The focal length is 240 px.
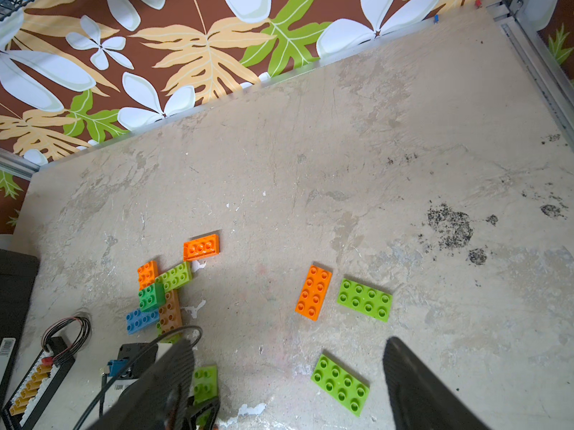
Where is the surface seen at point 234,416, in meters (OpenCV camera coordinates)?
(-0.071, 0.252, 0.325)

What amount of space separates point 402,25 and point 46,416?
918 millimetres

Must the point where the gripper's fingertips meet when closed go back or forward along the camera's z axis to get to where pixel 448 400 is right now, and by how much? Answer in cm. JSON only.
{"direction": "back", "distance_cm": 3.0}

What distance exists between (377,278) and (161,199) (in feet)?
1.398

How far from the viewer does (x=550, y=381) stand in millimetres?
247

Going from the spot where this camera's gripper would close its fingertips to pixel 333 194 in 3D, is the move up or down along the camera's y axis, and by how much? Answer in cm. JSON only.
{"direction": "up", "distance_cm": 8.1}

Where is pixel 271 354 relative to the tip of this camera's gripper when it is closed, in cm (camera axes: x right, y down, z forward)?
(-2.2, 13.0, 24.0)

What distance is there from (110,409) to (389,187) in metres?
0.363

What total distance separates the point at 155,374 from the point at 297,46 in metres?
0.543

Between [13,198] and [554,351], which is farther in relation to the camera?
[13,198]

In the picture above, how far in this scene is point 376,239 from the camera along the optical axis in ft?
1.112

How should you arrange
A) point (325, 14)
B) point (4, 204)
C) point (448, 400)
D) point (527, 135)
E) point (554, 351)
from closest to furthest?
point (448, 400)
point (554, 351)
point (527, 135)
point (325, 14)
point (4, 204)

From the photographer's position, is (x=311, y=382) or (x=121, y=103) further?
(x=121, y=103)

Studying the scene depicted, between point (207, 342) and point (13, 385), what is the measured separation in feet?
1.403

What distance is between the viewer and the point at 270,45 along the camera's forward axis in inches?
18.56

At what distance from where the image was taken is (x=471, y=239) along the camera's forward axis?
30.5cm

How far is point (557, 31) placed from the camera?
1.235 feet

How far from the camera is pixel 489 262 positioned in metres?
0.292

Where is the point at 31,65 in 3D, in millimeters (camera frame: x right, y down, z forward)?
(-492, -268, 459)

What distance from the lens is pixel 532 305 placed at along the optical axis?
268 millimetres

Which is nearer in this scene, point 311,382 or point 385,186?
point 311,382

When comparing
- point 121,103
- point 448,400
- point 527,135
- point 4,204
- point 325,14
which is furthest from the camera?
point 4,204

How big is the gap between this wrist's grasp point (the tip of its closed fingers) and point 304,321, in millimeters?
256

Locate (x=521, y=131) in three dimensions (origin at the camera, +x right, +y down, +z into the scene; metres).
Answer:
(0.315, -0.104, 0.326)

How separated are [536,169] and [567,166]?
0.097 ft

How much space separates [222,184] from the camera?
1.490ft

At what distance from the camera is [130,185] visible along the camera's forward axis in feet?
1.749
